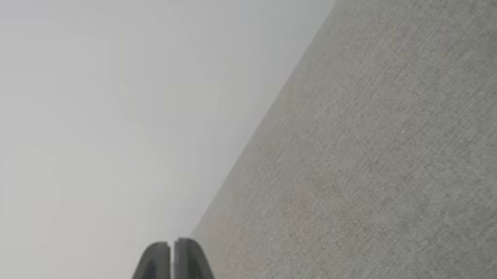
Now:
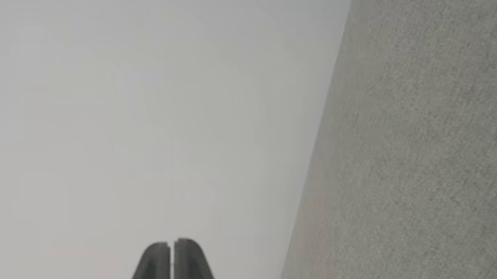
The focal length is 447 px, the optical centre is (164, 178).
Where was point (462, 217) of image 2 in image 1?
[339, 259]
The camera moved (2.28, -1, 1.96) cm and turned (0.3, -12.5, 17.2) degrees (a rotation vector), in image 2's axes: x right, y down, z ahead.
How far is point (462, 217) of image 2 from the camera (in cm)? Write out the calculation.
Same point in image 1: (339, 259)
Lens distortion: small
Without the rotation = (339, 259) rotated by (-0.3, 12.5, -17.2) degrees = (483, 194)
Parallax in y = 194 - 217 = -23 px
Pixels from centre = 194 - 178 = 16 px
Depth = (focal length * move down - pixels from centre * move ahead) / parallax = (447 * (-1) - 16 * 1.96) / (-23) = (-447 - 31.36) / (-23) = -478.36 / (-23) = 20.8 cm
